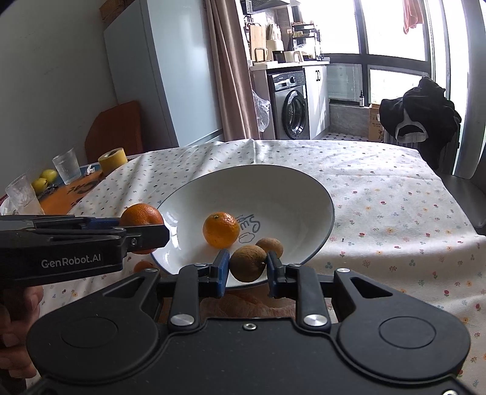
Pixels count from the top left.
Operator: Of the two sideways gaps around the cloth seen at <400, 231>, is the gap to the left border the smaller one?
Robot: No
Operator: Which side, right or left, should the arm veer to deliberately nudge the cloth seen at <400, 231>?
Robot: Right
